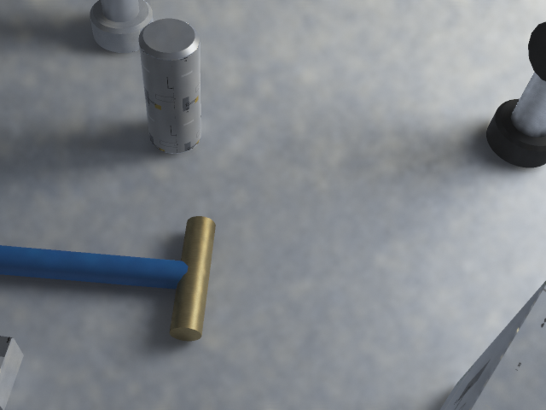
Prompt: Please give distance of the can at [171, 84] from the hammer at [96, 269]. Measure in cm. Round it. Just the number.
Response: 18

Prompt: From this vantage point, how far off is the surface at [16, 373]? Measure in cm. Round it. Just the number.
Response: 53

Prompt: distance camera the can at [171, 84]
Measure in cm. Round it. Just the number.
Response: 59

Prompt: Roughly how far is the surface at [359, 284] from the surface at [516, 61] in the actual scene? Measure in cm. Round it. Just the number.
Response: 38

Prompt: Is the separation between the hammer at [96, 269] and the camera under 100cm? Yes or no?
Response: yes

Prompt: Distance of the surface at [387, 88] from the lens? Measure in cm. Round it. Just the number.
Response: 75

